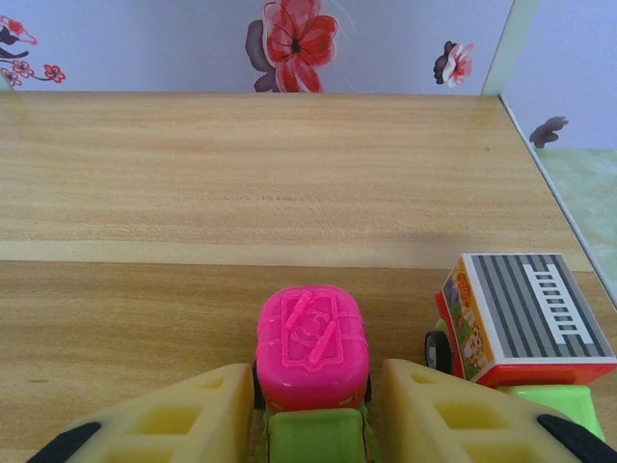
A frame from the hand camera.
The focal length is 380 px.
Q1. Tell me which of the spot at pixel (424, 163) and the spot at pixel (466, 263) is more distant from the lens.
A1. The spot at pixel (424, 163), it's more distant.

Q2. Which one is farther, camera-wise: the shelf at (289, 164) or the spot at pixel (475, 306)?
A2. The shelf at (289, 164), I'd say.

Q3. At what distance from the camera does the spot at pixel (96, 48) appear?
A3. Its depth is about 37.0 cm.

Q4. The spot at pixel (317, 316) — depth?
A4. The camera is 8.7 cm from the spot at pixel (317, 316).

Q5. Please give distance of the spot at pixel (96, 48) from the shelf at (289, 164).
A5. My estimate is 32.2 cm.

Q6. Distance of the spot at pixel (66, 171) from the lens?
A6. It's roughly 16.9 cm from the lens.

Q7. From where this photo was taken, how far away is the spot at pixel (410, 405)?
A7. The spot at pixel (410, 405) sits about 6.9 cm away.

